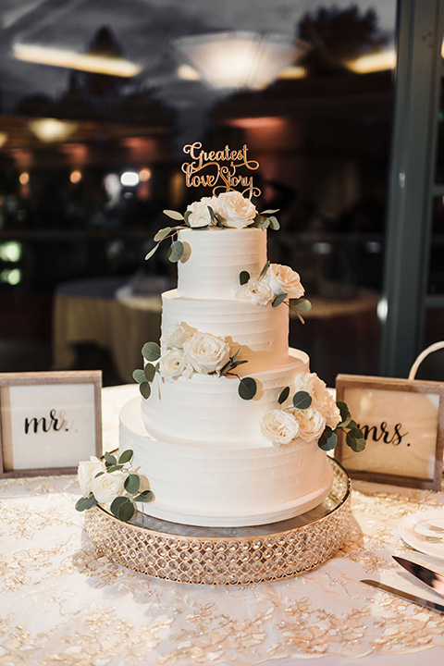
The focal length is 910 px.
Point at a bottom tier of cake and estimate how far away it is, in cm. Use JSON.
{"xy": [225, 477], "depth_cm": 146.9}
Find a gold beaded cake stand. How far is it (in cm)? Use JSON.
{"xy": [226, 543], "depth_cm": 142.2}
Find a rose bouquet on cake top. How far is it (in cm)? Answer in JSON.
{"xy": [214, 216], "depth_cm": 157.4}
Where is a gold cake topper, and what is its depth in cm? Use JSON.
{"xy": [221, 171], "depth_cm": 166.4}
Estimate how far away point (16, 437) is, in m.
1.799
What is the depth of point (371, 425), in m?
1.776
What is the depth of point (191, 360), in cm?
147.0
